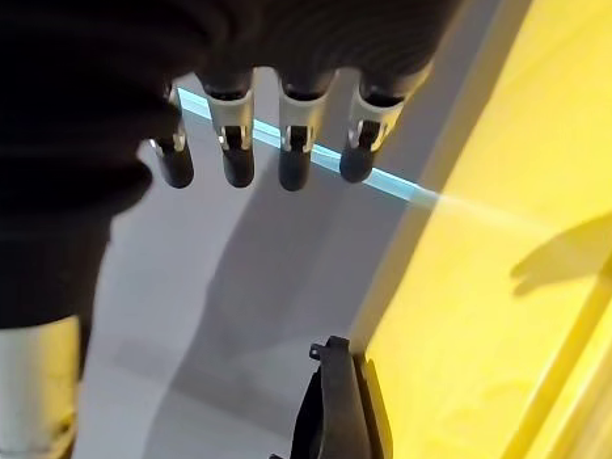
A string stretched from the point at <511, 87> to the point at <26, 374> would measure 41.2 cm.
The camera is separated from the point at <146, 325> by 81.5 cm.
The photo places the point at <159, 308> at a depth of 81.6 cm.
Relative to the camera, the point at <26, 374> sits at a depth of 6.0 cm.
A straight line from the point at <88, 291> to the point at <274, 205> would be 76.0 cm long.
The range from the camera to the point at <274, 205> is 82.5 cm.
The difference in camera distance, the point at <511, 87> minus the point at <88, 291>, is 31.8 cm.
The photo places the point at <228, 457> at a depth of 80.5 cm.
